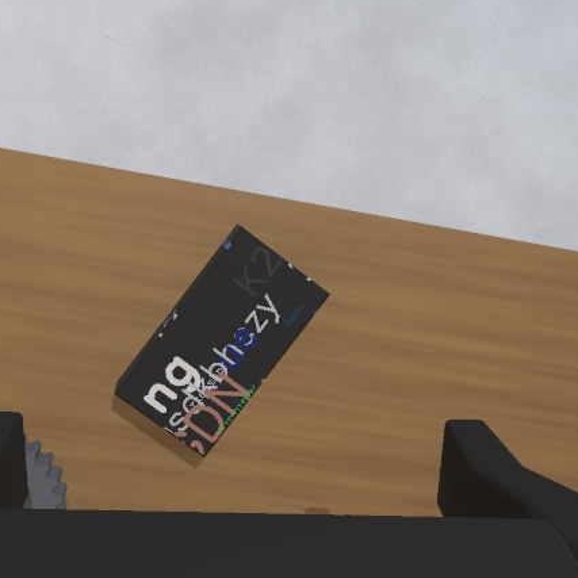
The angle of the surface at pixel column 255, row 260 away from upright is 90 deg.
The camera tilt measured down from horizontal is 77 deg.
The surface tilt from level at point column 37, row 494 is 0 deg.
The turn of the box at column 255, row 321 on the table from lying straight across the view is 52 deg.
